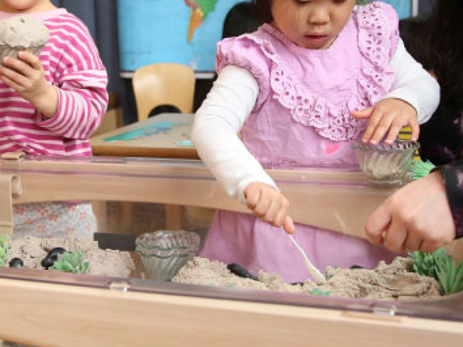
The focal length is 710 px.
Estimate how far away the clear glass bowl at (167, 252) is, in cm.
103.4
